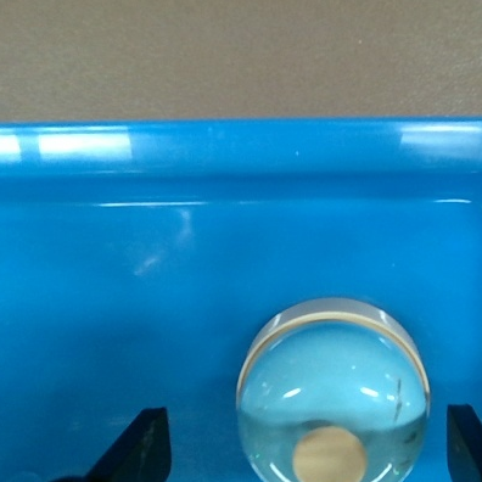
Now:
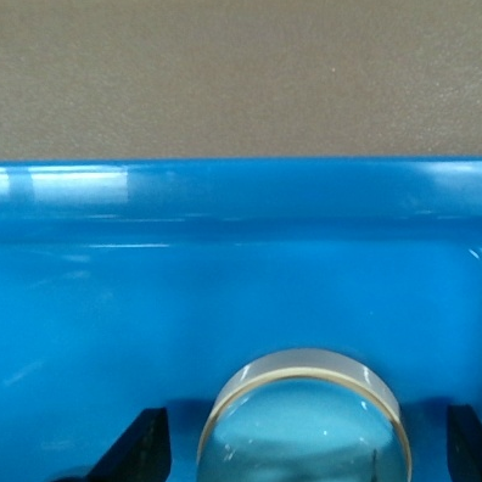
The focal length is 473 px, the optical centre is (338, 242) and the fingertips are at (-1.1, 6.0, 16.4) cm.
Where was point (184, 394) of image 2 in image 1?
[208, 355]
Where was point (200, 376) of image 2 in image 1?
[223, 335]
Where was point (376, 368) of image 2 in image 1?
[393, 313]
